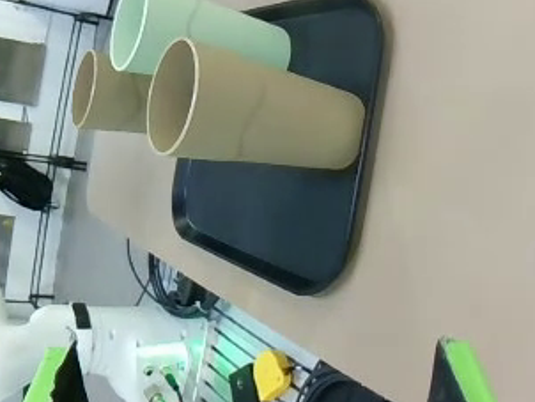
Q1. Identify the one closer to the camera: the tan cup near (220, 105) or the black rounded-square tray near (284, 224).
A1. the tan cup

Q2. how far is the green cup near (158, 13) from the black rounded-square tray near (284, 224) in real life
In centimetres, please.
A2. 22.1 cm

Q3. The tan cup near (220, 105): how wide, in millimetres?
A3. 67 mm

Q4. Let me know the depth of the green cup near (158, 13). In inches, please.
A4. 20.8 in

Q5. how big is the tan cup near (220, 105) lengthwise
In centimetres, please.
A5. 16.7 cm

